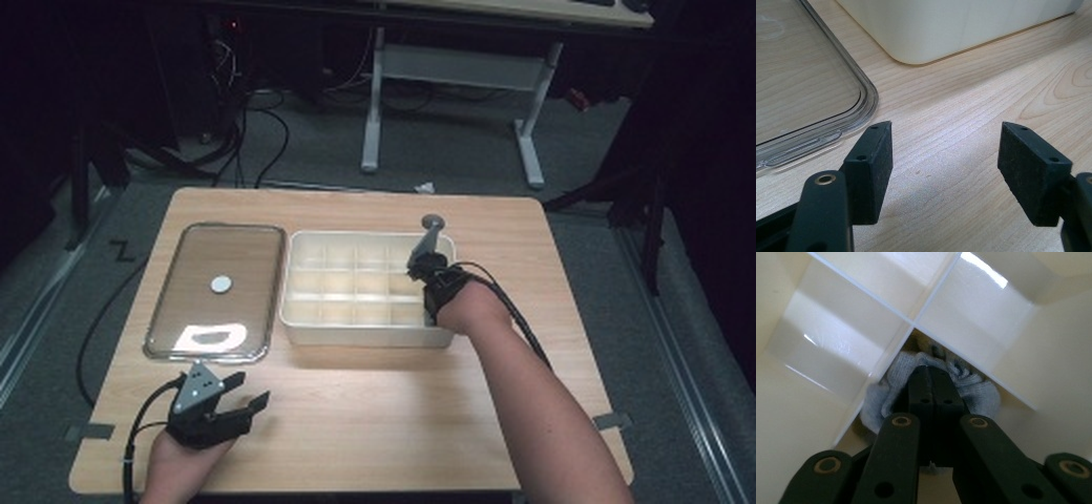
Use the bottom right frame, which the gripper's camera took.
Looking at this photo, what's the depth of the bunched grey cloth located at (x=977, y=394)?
Estimated at 9.0 centimeters.
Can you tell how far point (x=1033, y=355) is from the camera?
Point (x=1033, y=355) sits about 11.0 centimeters away.
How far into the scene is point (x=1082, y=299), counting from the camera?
10.3 centimeters, roughly.
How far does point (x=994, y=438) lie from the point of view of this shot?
Somewhere near 6.3 centimeters.
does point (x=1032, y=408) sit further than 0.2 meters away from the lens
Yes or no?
no
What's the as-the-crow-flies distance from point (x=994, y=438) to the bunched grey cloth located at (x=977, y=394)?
Straight line: 2.9 centimeters.
